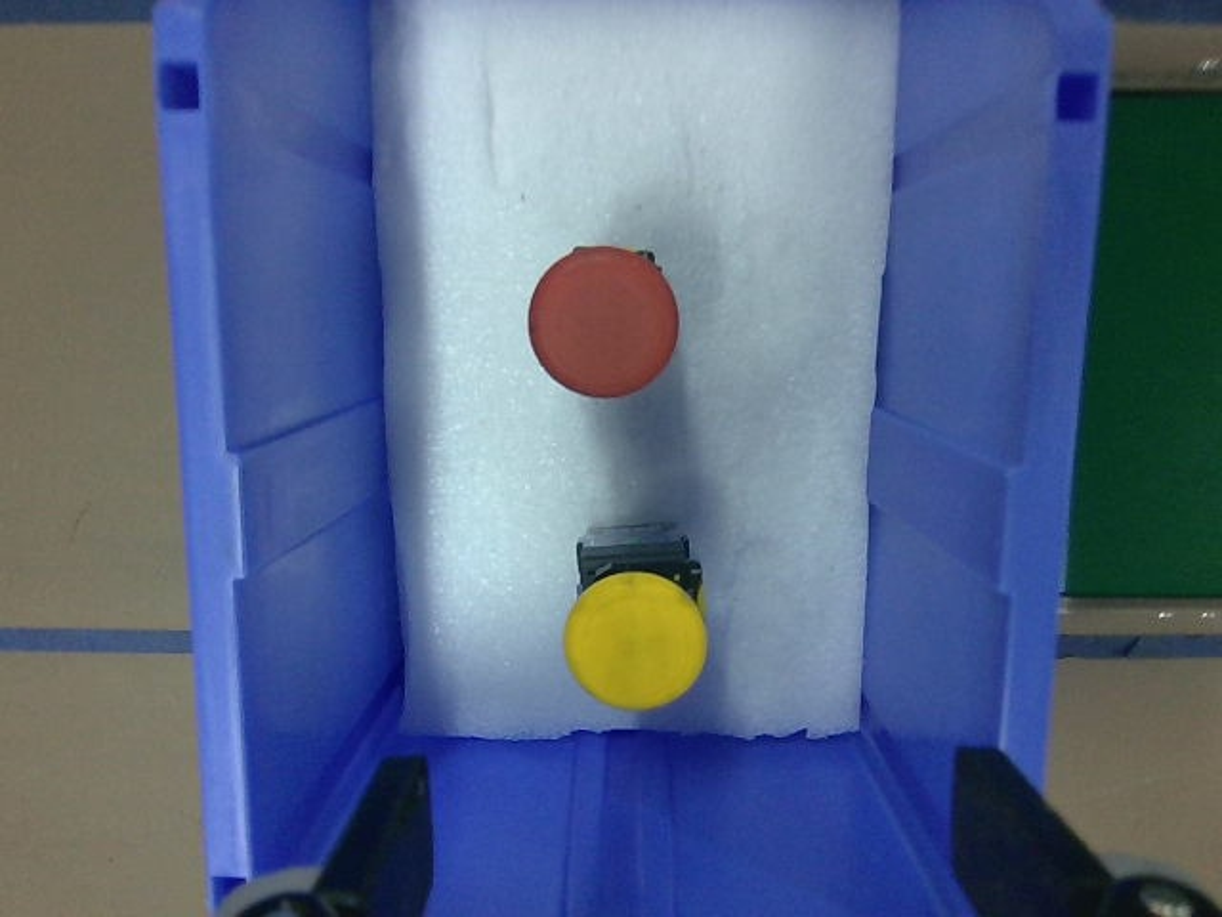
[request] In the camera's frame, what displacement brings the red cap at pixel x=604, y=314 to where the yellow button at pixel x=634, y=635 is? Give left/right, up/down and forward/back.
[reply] right: 0.8 centimetres, then down: 8.2 centimetres, then forward: 1.5 centimetres
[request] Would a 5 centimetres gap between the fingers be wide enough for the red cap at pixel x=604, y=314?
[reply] yes
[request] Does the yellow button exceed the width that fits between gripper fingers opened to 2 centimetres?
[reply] yes
